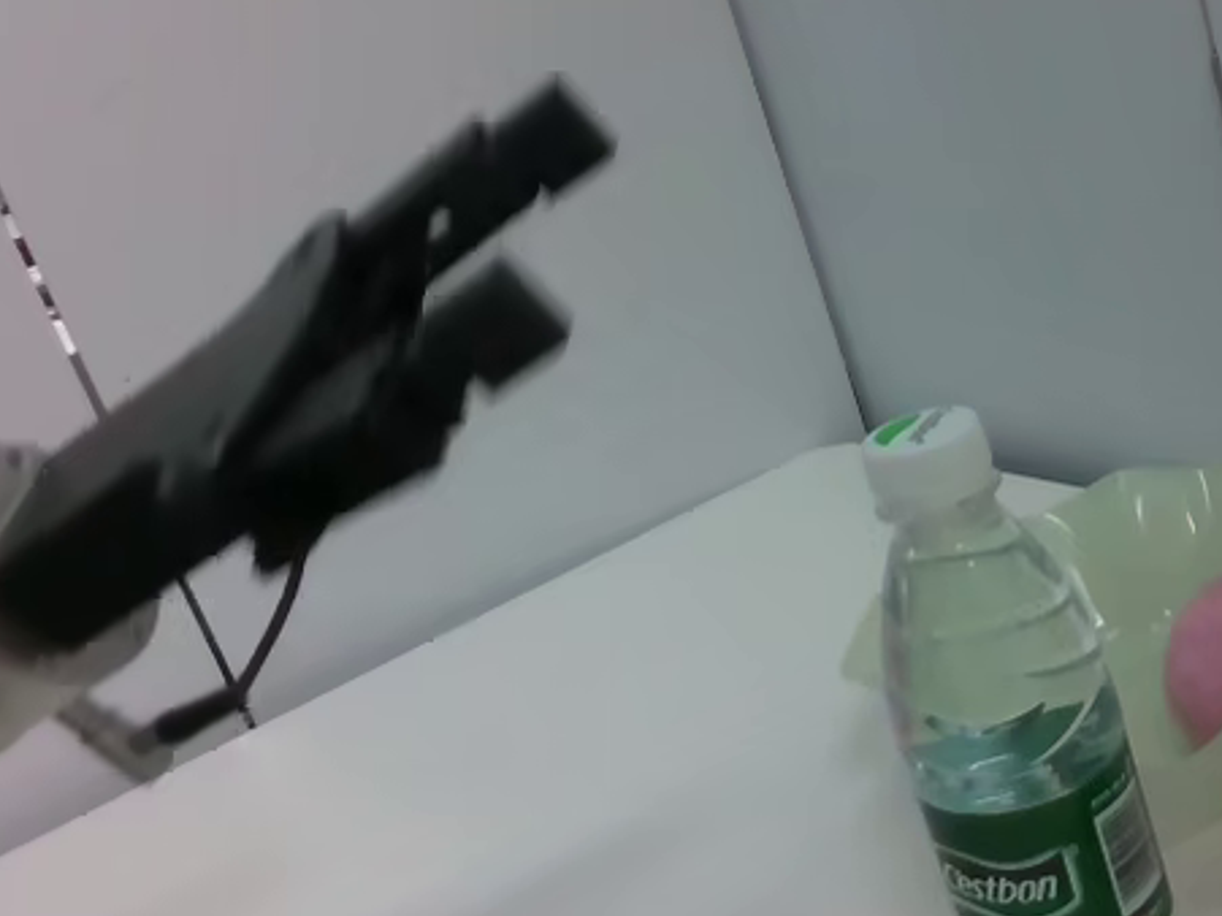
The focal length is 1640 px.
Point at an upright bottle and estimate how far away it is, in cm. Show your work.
Pixel: (1020, 765)
Edges: (905, 762), (1119, 706)
Span in pixels = √((1119 - 905)² + (762 - 706)²) = 221 px
Physical span ≈ 5.8 cm
Depth = focal length × physical span / span in pixels = 1640 × 5.8 / 221 = 43.0 cm
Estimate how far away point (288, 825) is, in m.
0.740
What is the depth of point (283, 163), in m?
0.850
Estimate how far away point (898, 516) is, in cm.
41.5
